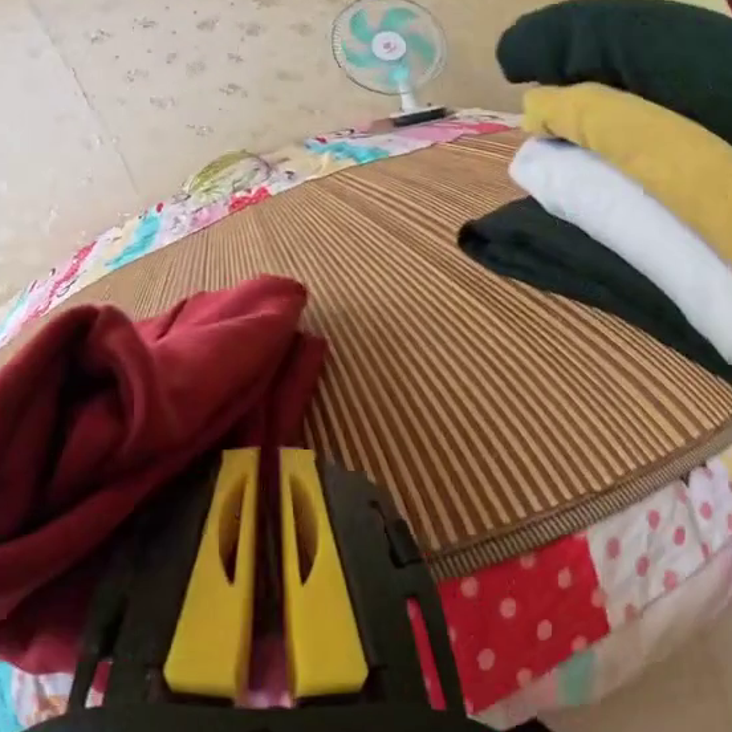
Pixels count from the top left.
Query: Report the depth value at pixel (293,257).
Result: About 45.2 centimetres
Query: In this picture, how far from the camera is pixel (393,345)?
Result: About 27.2 centimetres
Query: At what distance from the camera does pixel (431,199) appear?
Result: About 52.2 centimetres
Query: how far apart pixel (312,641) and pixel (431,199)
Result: About 55.8 centimetres
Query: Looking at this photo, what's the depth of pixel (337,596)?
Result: About 6.6 centimetres
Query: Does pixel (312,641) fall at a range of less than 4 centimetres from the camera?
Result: No
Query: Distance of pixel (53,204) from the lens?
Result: About 115.4 centimetres
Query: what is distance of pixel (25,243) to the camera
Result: About 116.2 centimetres
